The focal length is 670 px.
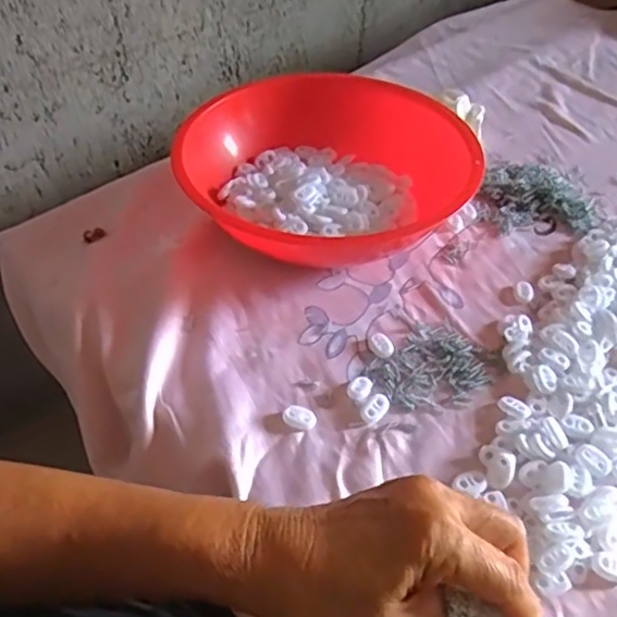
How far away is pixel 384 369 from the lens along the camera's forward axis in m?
0.48

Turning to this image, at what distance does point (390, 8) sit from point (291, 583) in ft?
3.35

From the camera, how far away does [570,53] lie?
843 mm

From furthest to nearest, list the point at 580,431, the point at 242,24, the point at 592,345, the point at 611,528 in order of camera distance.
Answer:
the point at 242,24 → the point at 592,345 → the point at 580,431 → the point at 611,528

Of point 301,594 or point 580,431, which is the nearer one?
point 301,594

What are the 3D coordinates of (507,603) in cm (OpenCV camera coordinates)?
(8.6, 12.7, 29.0)

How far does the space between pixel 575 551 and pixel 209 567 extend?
219 mm

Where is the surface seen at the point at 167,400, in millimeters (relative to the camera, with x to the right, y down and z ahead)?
(-97, 64, 462)

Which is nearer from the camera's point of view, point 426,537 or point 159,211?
point 426,537

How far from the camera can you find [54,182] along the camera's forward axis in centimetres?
83.4

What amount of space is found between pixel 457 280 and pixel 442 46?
0.45 metres

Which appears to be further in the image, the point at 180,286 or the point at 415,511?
the point at 180,286

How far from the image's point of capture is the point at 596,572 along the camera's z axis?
382 millimetres

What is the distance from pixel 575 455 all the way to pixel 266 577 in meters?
0.23

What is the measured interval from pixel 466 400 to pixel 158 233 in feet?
0.96

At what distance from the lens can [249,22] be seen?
2.965 ft

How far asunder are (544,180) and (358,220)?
0.729 ft

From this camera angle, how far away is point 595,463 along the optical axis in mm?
423

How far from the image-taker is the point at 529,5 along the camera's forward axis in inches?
38.25

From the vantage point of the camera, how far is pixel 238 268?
1.816 feet

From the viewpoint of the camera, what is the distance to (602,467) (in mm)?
421

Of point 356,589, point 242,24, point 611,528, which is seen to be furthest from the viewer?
point 242,24

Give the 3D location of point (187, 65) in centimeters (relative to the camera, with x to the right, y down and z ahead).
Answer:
(-15.8, -31.7, 87.4)
